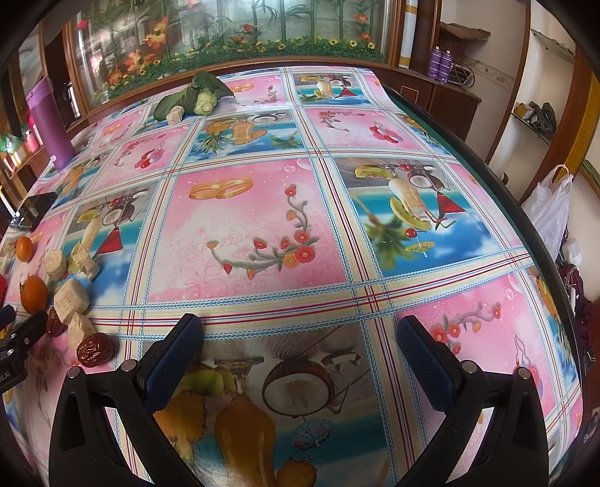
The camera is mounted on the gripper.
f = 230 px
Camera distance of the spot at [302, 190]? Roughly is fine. approx. 0.18 meters
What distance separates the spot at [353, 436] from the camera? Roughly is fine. approx. 0.08 meters
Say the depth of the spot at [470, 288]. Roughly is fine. approx. 0.12 meters
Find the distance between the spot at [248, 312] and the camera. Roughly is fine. approx. 0.12 meters
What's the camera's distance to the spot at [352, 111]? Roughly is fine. approx. 0.29 meters
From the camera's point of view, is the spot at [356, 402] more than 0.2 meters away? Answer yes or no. no
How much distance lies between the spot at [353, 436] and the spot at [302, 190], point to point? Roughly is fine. approx. 0.17 meters
